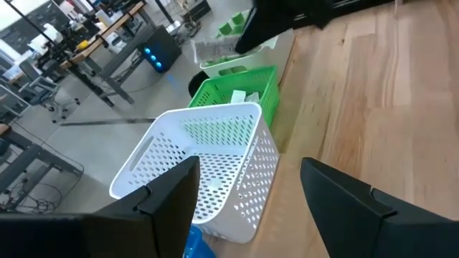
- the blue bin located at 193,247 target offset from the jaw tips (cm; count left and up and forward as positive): 4.6, -12.6, 7.4
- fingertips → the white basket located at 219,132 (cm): 24.1
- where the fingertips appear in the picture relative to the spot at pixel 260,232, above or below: above
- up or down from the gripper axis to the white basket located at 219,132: down
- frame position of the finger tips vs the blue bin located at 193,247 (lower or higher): higher
